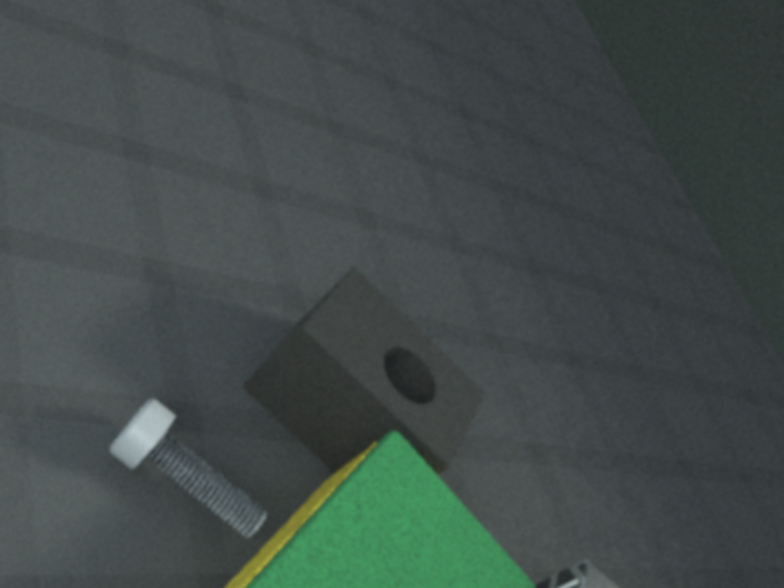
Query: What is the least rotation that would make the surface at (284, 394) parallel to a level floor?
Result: approximately 90 deg
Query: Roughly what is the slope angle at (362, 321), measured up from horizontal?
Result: approximately 0 deg
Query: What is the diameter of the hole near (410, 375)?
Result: approximately 0.9 inches
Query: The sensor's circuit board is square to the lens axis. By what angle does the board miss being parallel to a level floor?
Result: approximately 57 deg
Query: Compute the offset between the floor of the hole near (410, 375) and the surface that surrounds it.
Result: approximately 0.4 inches
